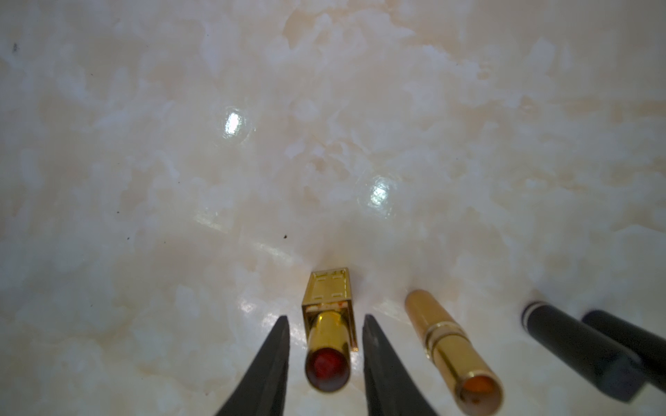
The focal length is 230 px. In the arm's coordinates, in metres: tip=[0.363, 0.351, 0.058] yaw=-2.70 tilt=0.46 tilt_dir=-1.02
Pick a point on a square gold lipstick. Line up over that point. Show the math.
Square gold lipstick: at (327, 335)
Going straight down, the gripper lands at: (327, 332)
Offset right in the picture ≈ 0.001 m
Offset up in the picture ≈ 0.005 m
Picture right, in the arm's axes = (cos(yaw), sin(yaw)) = (cos(-2.70), sin(-2.70)) = (-0.904, -0.427)
Picture up, in the arm's axes = (-sin(yaw), cos(yaw)) = (0.427, -0.904)
Move = offset right × picture right + offset up × picture up = 0.001 × (-0.904, -0.427) + 0.005 × (0.427, -0.904) = (0.001, -0.005) m
Target = tip + move = (0.363, 0.351) + (0.001, -0.005) = (0.364, 0.346) m
Length of the move = √(0.001² + (-0.005)²) = 0.005 m
Lined up to begin with (within 0.02 m)? 0.005 < 0.02, so yes
